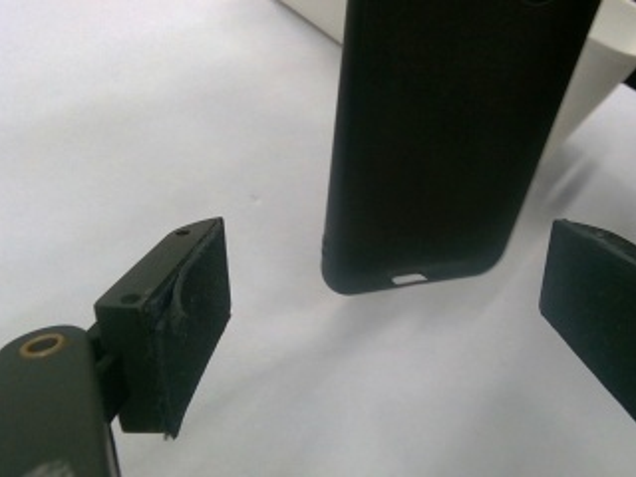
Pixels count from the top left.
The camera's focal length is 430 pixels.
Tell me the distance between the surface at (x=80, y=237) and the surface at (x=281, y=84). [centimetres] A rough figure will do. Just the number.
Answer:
16
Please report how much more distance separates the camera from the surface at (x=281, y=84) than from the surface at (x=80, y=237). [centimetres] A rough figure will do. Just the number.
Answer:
10
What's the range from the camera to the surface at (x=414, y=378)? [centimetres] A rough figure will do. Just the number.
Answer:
18
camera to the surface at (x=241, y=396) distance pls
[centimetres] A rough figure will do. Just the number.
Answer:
17
